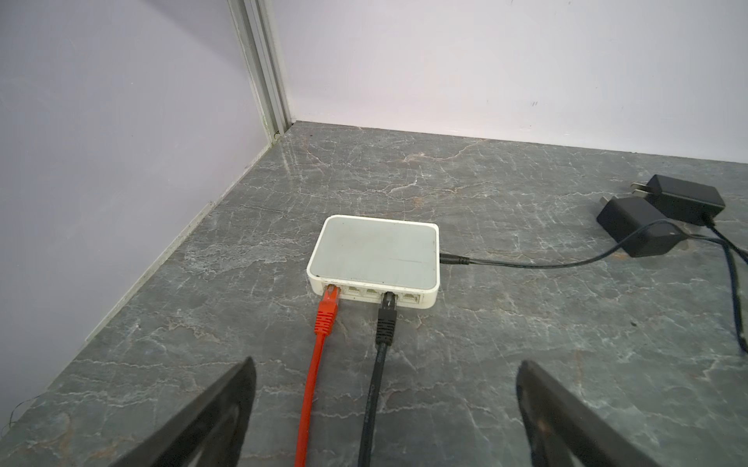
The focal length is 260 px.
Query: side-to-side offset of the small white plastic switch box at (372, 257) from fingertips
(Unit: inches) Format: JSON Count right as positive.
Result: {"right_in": -0.1}
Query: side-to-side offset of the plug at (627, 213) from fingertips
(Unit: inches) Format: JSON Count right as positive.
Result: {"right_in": 9.1}
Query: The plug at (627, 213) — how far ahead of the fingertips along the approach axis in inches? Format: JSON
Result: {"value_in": 6.2}
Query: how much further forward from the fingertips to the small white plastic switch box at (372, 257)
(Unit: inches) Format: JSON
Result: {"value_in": 4.8}
